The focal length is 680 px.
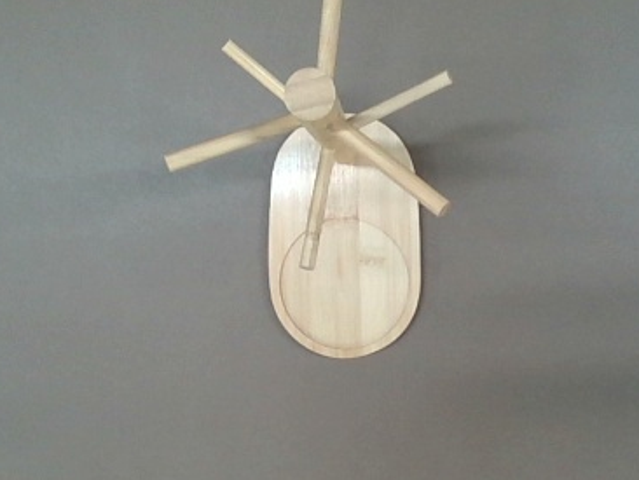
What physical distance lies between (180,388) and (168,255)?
4.94 inches

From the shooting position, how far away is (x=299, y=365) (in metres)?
0.628

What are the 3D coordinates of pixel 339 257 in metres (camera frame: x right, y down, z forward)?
(0.019, 0.017, 0.611)

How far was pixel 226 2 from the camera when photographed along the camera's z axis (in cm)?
62.4

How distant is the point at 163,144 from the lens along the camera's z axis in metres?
0.633

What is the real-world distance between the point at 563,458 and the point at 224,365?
0.331 m

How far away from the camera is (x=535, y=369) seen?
1.997 feet

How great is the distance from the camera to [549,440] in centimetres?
60.9

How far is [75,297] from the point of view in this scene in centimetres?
64.4

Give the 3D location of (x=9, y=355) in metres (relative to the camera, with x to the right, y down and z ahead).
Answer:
(-0.294, 0.111, 0.651)

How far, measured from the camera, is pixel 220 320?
0.633m

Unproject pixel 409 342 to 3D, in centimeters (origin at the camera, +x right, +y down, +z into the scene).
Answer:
(8.3, 9.6, 61.8)

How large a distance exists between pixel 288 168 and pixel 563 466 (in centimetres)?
37.7

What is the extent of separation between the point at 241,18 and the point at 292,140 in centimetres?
11.7

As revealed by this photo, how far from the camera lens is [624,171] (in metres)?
0.598

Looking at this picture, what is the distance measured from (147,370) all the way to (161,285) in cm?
8.3

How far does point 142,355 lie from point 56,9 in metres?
0.319

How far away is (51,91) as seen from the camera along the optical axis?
63.9 centimetres
